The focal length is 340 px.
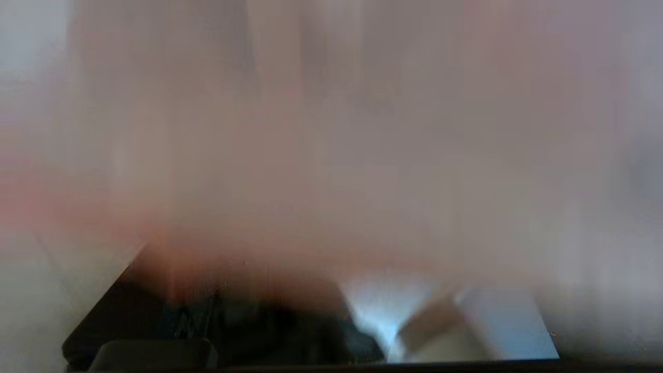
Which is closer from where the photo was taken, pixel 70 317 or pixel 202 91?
pixel 202 91

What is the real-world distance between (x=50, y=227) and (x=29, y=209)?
0.03m

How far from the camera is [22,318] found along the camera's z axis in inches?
17.55

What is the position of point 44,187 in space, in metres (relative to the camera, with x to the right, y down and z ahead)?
(-0.304, -0.003, 0.355)

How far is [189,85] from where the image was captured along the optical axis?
350 millimetres

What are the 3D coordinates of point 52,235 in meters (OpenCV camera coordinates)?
(-0.328, 0.054, 0.392)

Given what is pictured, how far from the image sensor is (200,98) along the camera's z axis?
0.36m

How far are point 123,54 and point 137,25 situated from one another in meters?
0.03

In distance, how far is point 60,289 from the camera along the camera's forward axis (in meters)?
0.44

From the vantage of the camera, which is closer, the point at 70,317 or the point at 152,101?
the point at 152,101

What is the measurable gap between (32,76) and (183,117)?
0.13 m

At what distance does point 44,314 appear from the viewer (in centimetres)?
45.7

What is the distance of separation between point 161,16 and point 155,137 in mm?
126

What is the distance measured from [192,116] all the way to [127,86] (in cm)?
6.6

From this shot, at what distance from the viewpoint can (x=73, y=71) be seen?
0.992 ft

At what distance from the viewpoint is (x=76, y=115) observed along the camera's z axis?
326mm

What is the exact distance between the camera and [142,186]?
381 mm

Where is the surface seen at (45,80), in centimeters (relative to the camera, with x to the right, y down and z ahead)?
(-25.4, -9.8, 29.8)

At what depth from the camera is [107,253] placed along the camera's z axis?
440 mm

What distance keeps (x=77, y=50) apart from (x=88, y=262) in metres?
0.28
